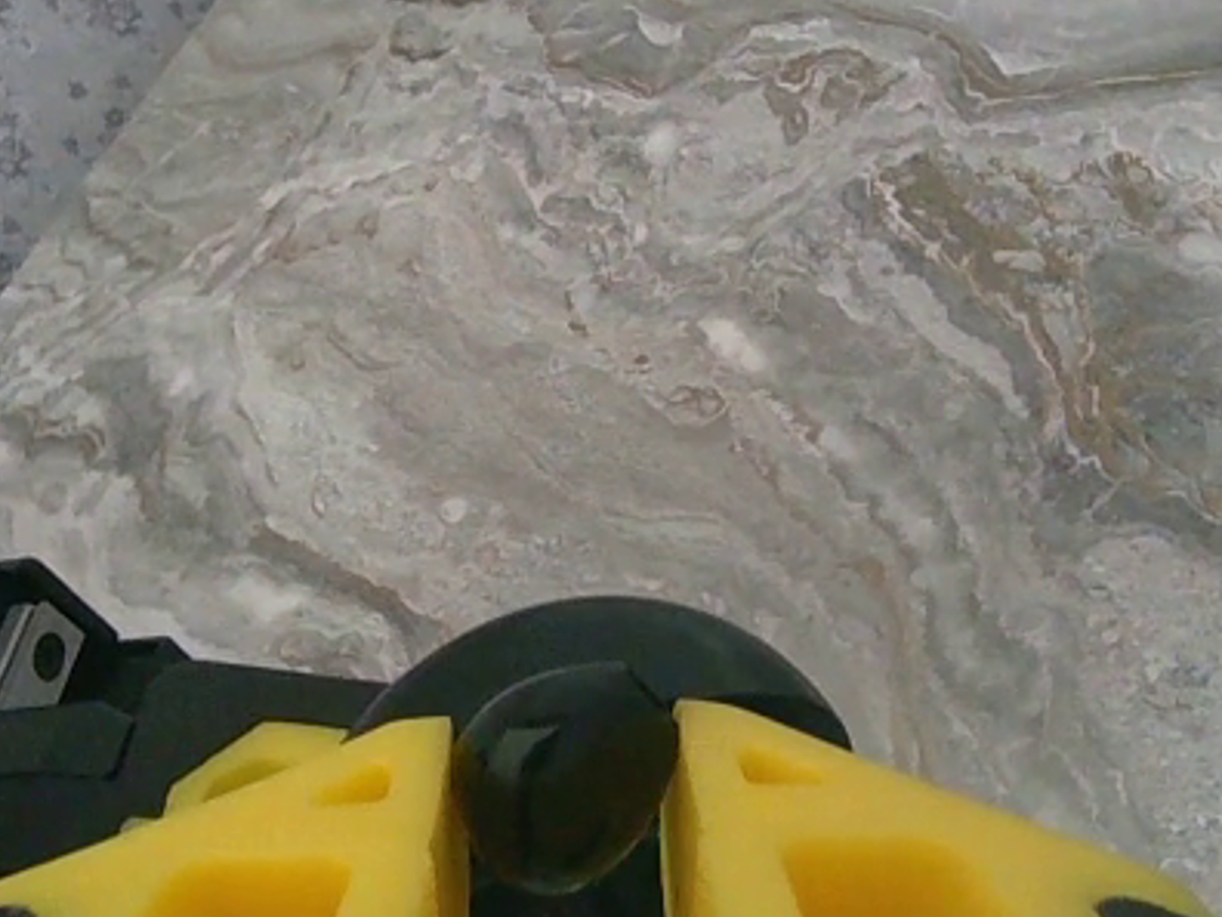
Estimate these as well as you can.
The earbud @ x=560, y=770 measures 16 millimeters across.
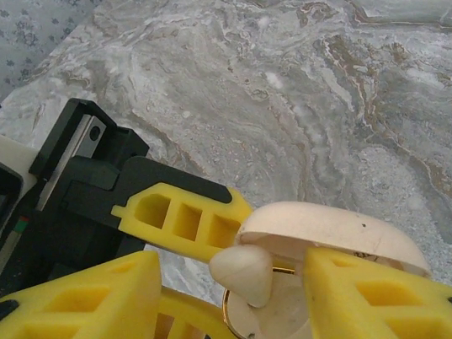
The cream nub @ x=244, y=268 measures 17 millimeters across.
